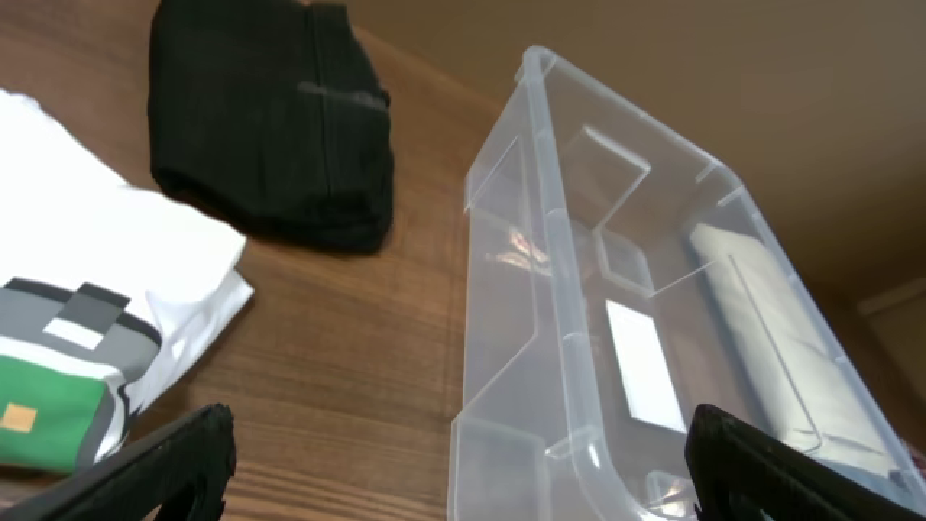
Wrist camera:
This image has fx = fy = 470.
So is the white shirt at (x=87, y=310) left of the fingers, or right of them? Reply in plain English.
In the photo, the white shirt at (x=87, y=310) is found to the left of the gripper.
If we only count the gripper's forward direction, how far is the white shirt at (x=87, y=310) from the fingertips in centimetres? Reply in plain English.
For the fingertips to be even with the white shirt at (x=87, y=310), the arm must advance 8.9 cm.
